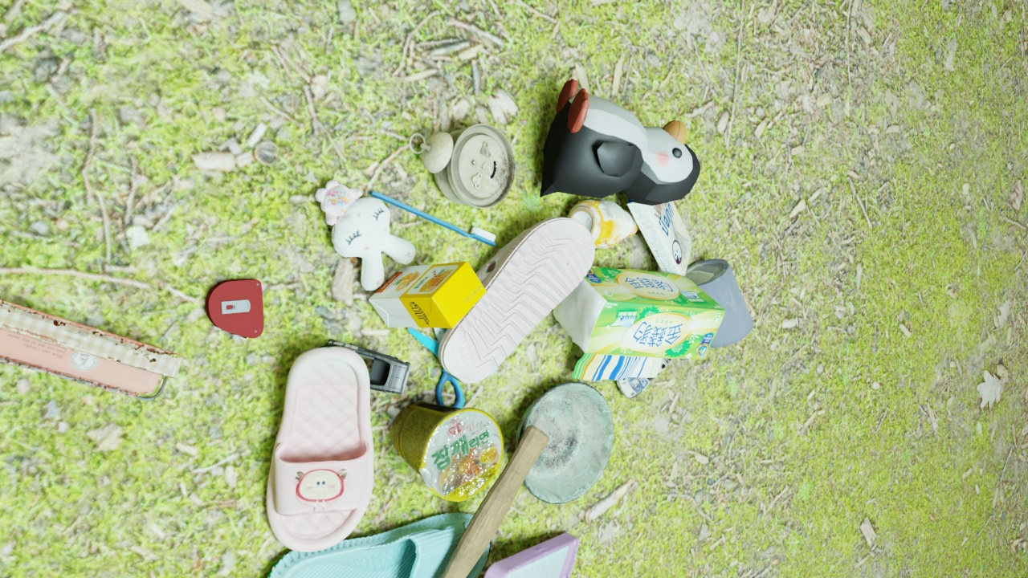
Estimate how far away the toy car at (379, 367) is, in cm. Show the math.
Edges: (325, 346), (409, 370)
True size ≈ 9.2 cm
Apparent size = sqrt((409 - 325)^2 + (370 - 346)^2) = 87 px
Focal length ≈ 740 px
Depth = focal length * true size / apparent size = 740 * 9.2 / 87 = 78.3 cm
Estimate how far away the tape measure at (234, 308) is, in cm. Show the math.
Edges: (205, 308), (263, 308)
True size ≈ 5.7 cm
Apparent size = 263 - 205 = 58 px
Depth = focal length * true size / apparent size = 740 * 5.7 / 58 = 72.7 cm
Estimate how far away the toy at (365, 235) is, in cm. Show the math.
Edges: (316, 190), (383, 281)
True size ≈ 11.9 cm
Apparent size = sqrt((383 - 316)^2 + (281 - 190)^2) = 113 px
Depth = focal length * true size / apparent size = 740 * 11.9 / 113 = 77.9 cm
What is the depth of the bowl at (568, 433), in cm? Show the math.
Edges: (568, 382), (568, 502)
True size ≈ 15.5 cm
Apparent size = 502 - 382 = 120 px
Depth = focal length * true size / apparent size = 740 * 15.5 / 120 = 95.6 cm
